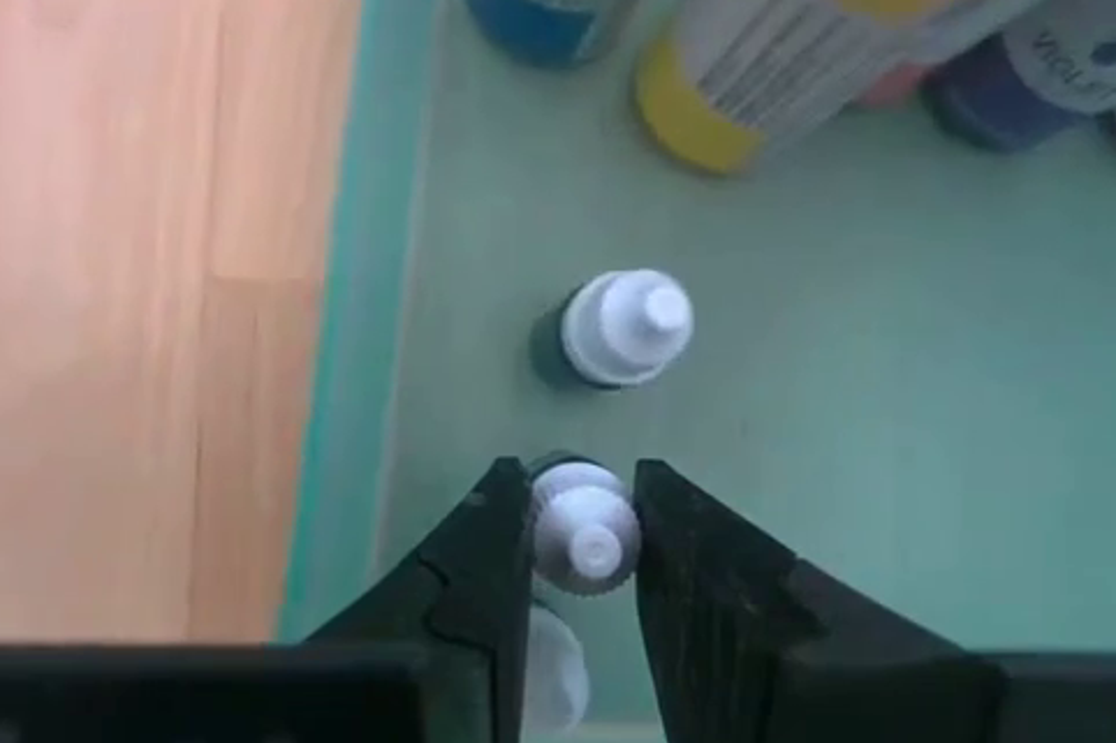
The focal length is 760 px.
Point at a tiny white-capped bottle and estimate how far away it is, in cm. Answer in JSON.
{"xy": [584, 519], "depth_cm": 9.9}
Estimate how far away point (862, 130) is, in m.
0.162
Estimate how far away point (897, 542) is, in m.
0.156
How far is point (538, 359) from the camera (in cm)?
14.7
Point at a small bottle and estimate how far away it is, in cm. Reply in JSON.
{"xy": [552, 17], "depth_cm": 13.0}
